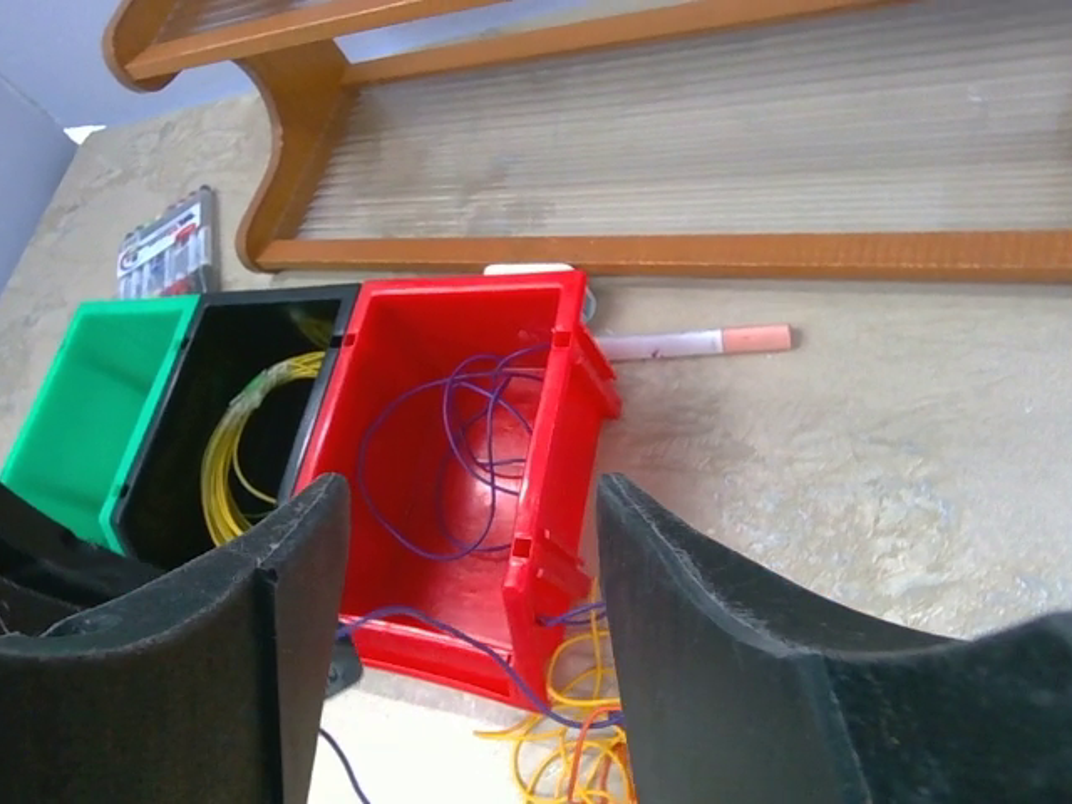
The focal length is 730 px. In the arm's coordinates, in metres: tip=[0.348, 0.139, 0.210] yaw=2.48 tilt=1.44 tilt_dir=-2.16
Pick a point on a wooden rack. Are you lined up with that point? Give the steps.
Wooden rack: at (709, 138)
Where the gripper would land if lowered straight down: (691, 662)
Error right in the image ≈ 0.053 m
Error up in the image ≈ 0.278 m
Image right, in the arm's axes = (cos(yaw), sin(yaw)) = (cos(2.48), sin(2.48)) = (-0.789, 0.614)
Image up, in the arm's axes = (-sin(yaw), cos(yaw)) = (-0.614, -0.789)
Move = error right * image right + error up * image up = 0.053 * (-0.789, 0.614) + 0.278 * (-0.614, -0.789) = (-0.213, -0.187) m
Target = tip + move = (0.348, 0.139) + (-0.213, -0.187) = (0.135, -0.048) m
Distance to move = sqrt((-0.213)^2 + (-0.187)^2) = 0.283 m
Lined up (within 0.02 m)? 0.283 >= 0.02, so no
